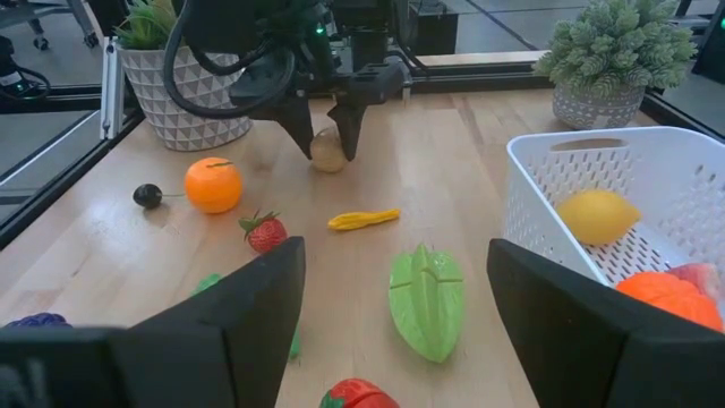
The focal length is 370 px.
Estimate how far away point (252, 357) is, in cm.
6.6
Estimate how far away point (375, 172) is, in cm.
40.8
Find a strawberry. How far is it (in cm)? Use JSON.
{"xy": [264, 231], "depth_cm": 30.1}
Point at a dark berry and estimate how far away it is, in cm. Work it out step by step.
Location: (147, 195)
Edge pixels: (135, 189), (159, 201)
Apparent span = √((159 − 135)² + (201 − 189)²) = 27 px
Real span ≈ 2.5 cm
Depth = focal length × real span ÷ apparent span = 370 × 2.5 ÷ 27 = 34.3 cm
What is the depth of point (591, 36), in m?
0.393
